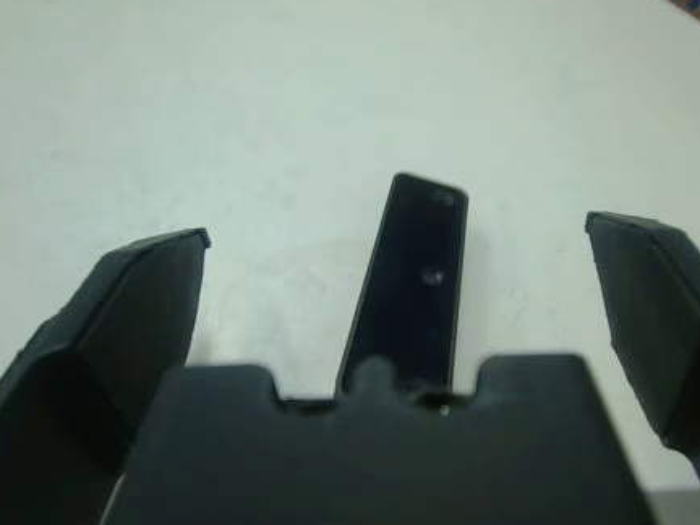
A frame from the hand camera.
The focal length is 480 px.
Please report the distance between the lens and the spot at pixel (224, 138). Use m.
0.200 m
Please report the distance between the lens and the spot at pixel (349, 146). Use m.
0.212 m
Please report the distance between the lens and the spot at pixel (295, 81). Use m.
0.238 m
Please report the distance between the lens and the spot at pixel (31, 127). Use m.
0.185 m
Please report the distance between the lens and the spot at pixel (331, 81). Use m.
0.244 m
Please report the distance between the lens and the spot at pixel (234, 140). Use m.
0.201 m
